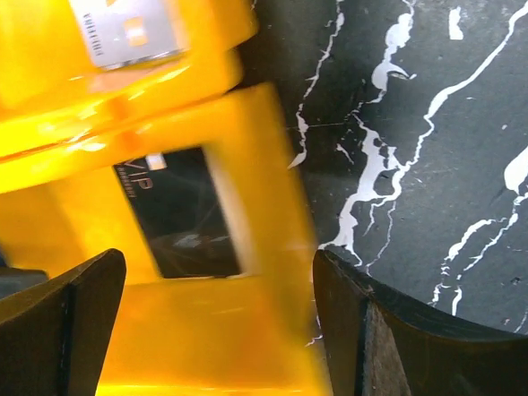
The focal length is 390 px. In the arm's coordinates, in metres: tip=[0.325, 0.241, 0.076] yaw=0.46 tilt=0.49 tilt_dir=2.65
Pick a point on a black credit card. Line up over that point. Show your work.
Black credit card: pixel (168, 185)
Spot straight below the gripper: (253, 195)
Offset right in the picture ≈ -0.047 m
Offset up in the picture ≈ 0.001 m
Picture right, in the arm's axes = (cos(yaw), sin(yaw)) = (cos(0.46), sin(0.46)) = (0.896, 0.444)
Picture up, in the arm's axes = (-sin(yaw), cos(yaw)) = (-0.444, 0.896)
Move = offset right × picture right + offset up × picture up = -0.047 × (0.896, 0.444) + 0.001 × (-0.444, 0.896) = (-0.043, -0.020) m
Goal = tip + move = (0.325, 0.241) + (-0.043, -0.020) = (0.282, 0.221) m
Length of the move = √((-0.043)² + (-0.020)²) = 0.047 m
Lined up already (within 0.02 m)? 0.047 ≥ 0.02, so no
